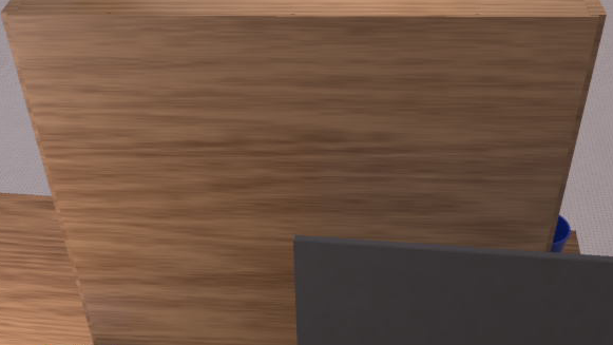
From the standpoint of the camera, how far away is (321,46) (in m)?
0.71

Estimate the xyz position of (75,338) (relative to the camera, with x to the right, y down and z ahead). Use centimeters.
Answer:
(-35.0, 25.1, 120.4)

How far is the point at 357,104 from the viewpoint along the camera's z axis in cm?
75.1

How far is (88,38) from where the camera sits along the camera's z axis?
723 mm

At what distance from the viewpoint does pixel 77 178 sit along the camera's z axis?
0.83 m

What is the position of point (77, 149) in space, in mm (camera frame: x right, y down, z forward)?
(-231, -23, 803)

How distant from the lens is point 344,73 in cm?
73.0

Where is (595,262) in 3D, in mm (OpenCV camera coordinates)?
(253, 79, 717)

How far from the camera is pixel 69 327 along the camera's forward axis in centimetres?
122.0

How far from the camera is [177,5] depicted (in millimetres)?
719

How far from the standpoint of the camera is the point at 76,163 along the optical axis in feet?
2.67

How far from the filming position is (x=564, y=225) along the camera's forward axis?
4.139 ft
